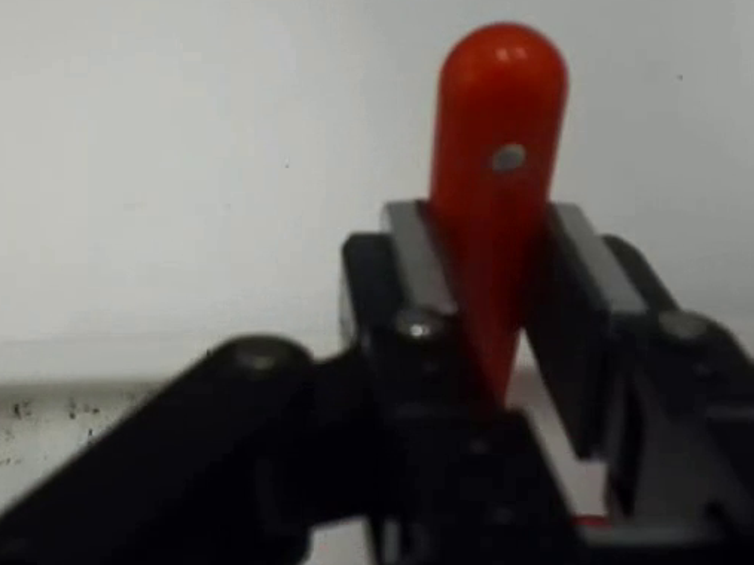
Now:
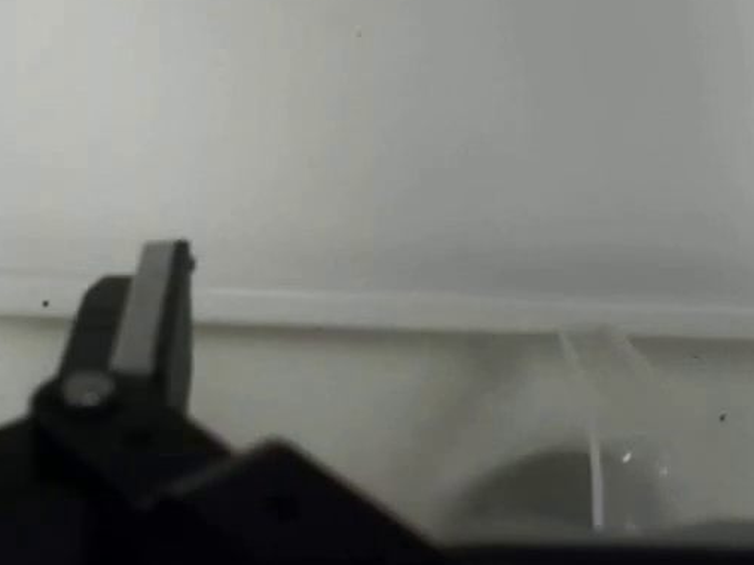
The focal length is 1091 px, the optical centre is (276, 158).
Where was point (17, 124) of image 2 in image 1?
[329, 196]
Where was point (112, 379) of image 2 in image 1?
on the gripper
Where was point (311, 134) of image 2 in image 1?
[638, 178]
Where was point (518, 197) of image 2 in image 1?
out of view
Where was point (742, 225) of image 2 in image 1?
out of view
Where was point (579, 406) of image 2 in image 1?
out of view
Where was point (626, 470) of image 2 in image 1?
out of view
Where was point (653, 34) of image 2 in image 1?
out of view
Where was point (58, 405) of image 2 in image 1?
on the gripper
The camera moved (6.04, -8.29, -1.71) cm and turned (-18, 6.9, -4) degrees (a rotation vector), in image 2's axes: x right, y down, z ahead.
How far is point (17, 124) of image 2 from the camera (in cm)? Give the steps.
In image 1: (329, 196)
Lens distortion: small
Without the rotation = (329, 196) rotated by (18, -6.9, 4) degrees = (205, -156)
Shift in y = -156 − 124 = -280 px
Pixels from centre = -156 − 158 = -314 px
Depth = (focal length × move down − pixels from centre × move ahead) / shift = (1091 × (-8.29) − (-314) × (-1.71)) / (-280) = (-9044.39 − 536.94) / (-280) = -9581.33 / (-280) = 34.2 cm
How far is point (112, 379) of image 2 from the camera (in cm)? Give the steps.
In image 1: it moves with the camera, so can't triangulate
Depth by eye ≈ 11.7 cm
